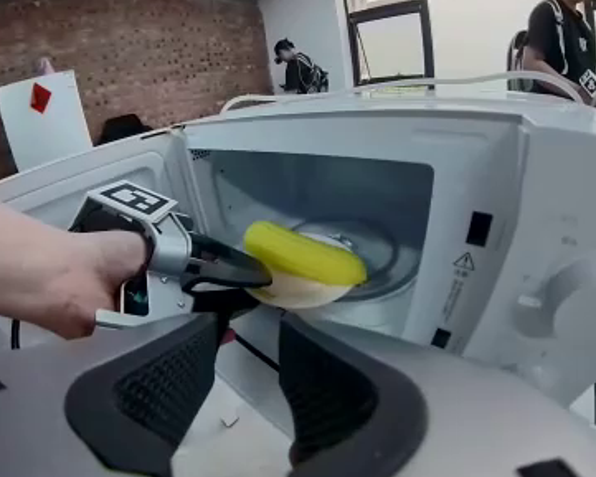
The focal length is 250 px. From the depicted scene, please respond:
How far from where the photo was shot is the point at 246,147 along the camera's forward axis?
222 mm

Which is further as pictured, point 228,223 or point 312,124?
point 228,223

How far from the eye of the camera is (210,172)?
0.334 metres

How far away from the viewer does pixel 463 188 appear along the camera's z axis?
136 millimetres

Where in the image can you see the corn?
[307, 256]

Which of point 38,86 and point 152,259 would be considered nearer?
point 152,259

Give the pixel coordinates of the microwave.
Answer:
[581, 207]

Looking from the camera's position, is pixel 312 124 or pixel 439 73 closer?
pixel 312 124

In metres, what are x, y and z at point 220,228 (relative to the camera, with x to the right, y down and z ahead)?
(-0.122, -0.014, 0.383)

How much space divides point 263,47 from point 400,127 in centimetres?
361.7

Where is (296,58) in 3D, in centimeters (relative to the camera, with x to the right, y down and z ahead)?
(4.0, -179.0, 211.3)

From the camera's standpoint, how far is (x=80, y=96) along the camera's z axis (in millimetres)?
1409

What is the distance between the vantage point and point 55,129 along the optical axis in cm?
100.7

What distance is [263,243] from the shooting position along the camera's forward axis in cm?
29.3

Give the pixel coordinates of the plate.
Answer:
(302, 291)

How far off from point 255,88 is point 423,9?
7.265 ft

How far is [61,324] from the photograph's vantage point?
11.2cm

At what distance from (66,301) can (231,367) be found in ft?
0.680

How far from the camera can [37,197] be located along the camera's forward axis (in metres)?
0.179

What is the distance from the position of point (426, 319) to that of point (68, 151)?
1915 mm
